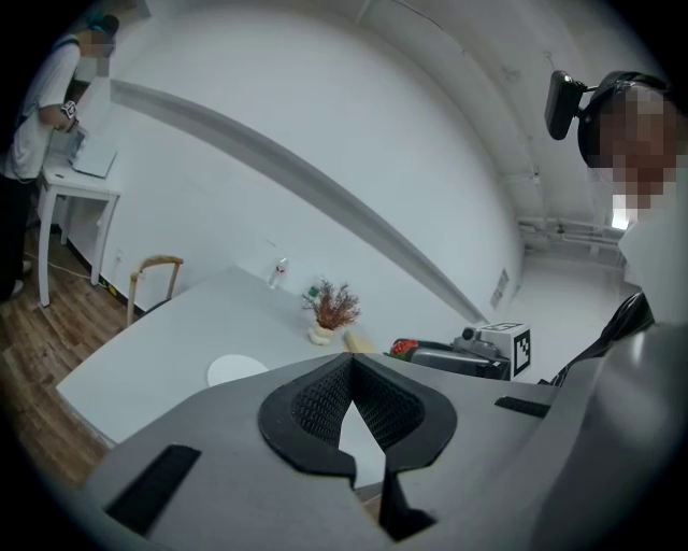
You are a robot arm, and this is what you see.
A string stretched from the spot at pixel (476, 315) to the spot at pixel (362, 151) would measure 234 centimeters.
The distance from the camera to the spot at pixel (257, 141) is 73 centimeters.
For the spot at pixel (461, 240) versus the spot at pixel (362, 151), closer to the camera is the spot at pixel (362, 151).
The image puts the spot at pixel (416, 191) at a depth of 100 centimeters.
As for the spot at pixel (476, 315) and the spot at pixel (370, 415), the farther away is the spot at pixel (476, 315).
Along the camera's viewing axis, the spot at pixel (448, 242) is 120 centimeters out.
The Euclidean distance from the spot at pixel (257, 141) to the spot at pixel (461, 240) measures 170 centimeters.
